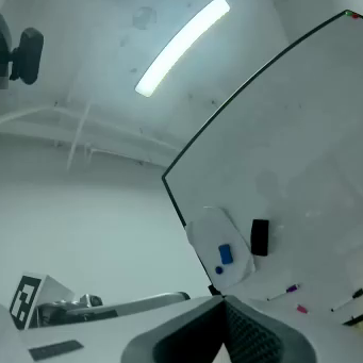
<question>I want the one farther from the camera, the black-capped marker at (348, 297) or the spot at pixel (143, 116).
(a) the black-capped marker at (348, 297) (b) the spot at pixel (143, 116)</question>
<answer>b</answer>
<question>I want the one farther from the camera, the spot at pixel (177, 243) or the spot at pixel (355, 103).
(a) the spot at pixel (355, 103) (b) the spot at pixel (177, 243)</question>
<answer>b</answer>
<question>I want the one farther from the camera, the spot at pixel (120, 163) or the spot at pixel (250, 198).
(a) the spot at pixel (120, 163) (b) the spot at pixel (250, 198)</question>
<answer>a</answer>
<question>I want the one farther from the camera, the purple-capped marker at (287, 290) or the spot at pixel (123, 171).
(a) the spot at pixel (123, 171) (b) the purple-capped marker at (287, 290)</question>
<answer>a</answer>
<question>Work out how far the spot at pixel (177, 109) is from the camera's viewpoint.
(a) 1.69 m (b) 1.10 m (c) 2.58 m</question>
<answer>c</answer>
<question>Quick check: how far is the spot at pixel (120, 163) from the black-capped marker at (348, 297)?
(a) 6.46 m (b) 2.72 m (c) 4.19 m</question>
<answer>b</answer>
